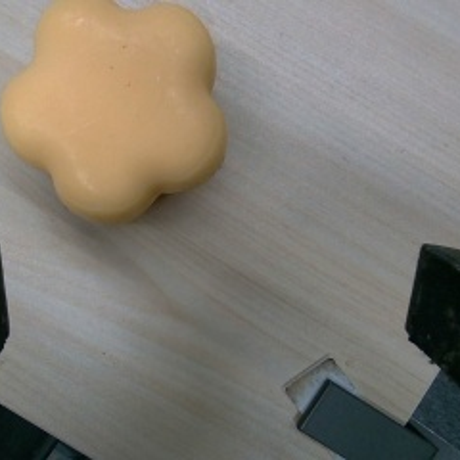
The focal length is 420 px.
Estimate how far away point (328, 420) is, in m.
0.14
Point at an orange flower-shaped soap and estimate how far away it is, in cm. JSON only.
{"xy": [112, 119], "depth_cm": 10.9}
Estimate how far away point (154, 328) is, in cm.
14.8
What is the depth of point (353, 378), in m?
0.15
